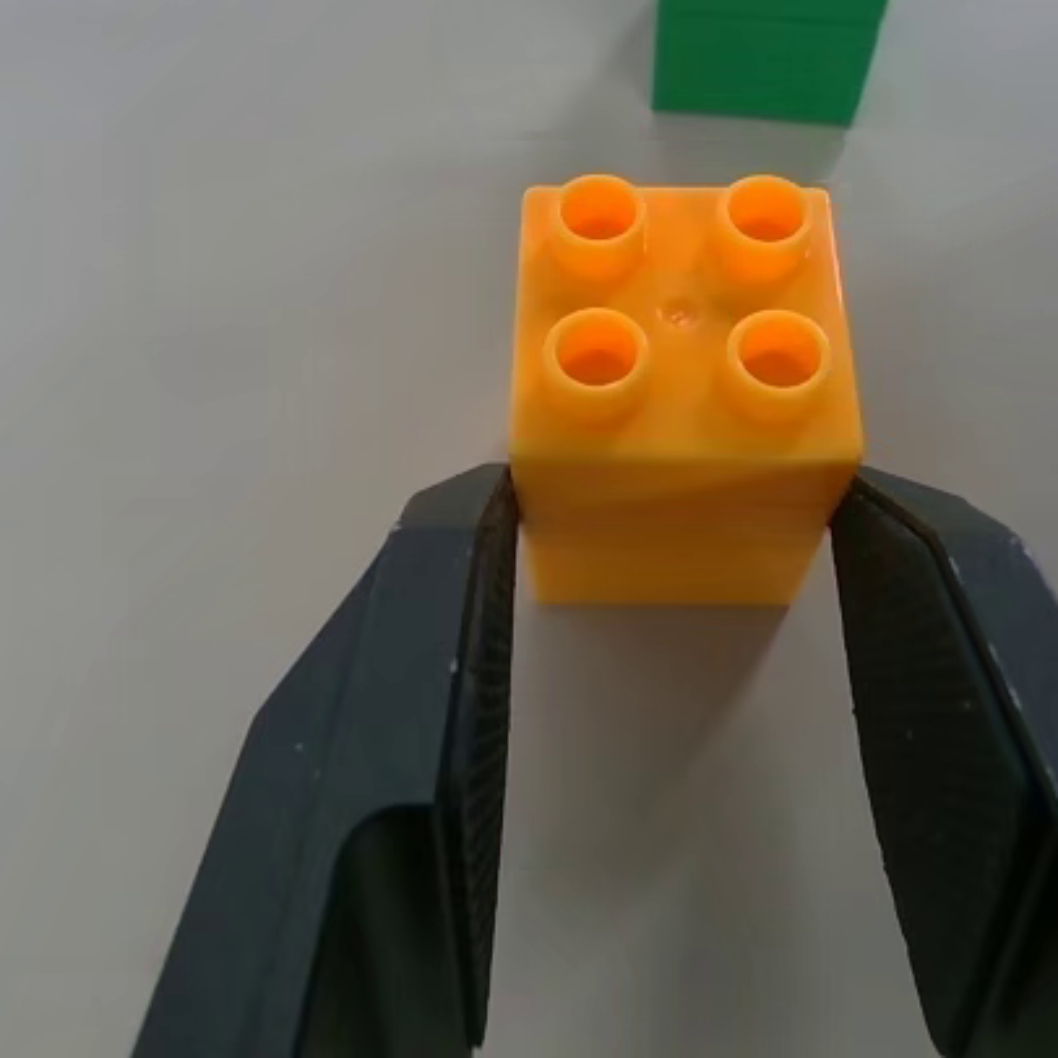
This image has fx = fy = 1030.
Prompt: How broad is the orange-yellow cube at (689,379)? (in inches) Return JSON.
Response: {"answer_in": 1.2}

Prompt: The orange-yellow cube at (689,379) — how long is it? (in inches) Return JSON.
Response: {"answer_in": 1.7}

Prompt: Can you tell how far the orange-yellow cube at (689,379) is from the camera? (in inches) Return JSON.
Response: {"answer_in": 3.7}

